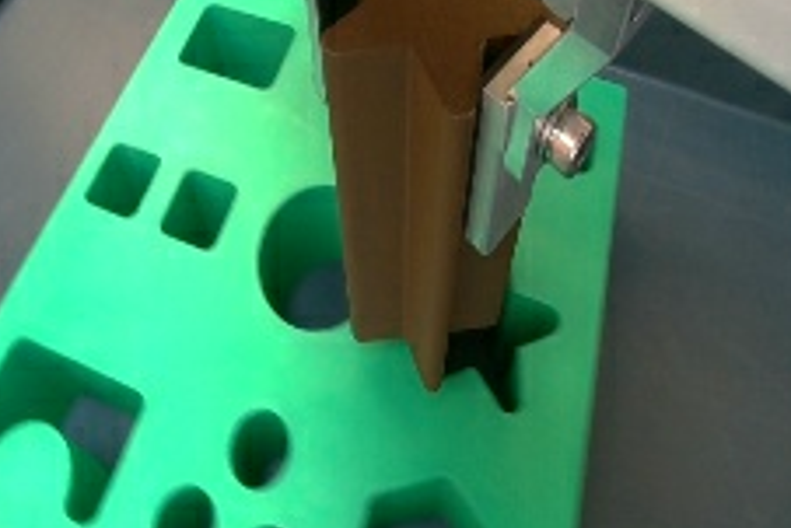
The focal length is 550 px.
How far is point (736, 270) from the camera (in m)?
0.270
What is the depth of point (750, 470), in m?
0.233
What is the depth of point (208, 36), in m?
0.285
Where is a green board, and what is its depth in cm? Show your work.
Position in the image: (159, 428)
Endpoints: (0, 308), (594, 381)
Apparent size = sqrt((594 - 0)**2 + (381 - 308)**2) = 598 px
Actual size ~ 23.1 cm
Depth = focal length * actual size / apparent size = 550 * 23.1 / 598 = 21.2 cm
